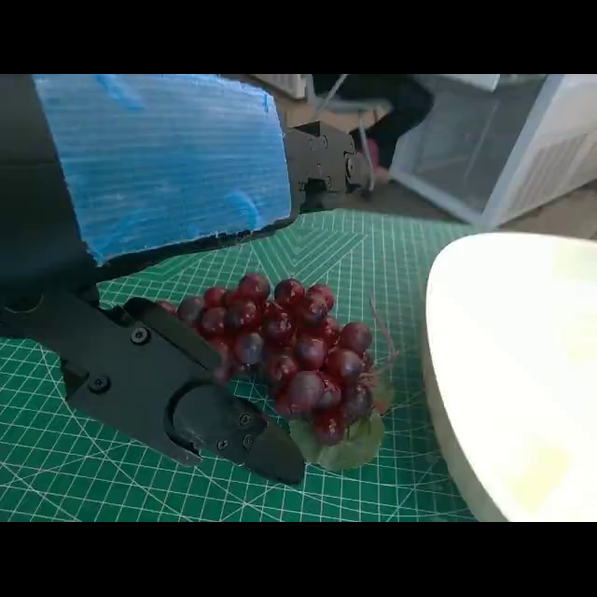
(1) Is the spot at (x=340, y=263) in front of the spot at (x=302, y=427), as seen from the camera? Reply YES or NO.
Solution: NO
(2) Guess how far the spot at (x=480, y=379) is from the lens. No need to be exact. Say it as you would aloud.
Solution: Two hundred forty-one millimetres
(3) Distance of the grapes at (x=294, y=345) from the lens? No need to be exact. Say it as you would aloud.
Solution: Two hundred five millimetres
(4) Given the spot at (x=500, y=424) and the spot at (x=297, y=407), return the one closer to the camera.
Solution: The spot at (x=297, y=407)
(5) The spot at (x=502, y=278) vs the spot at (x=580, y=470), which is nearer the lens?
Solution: The spot at (x=580, y=470)
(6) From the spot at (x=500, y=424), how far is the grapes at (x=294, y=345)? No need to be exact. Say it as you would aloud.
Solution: One hundred thirty-five millimetres
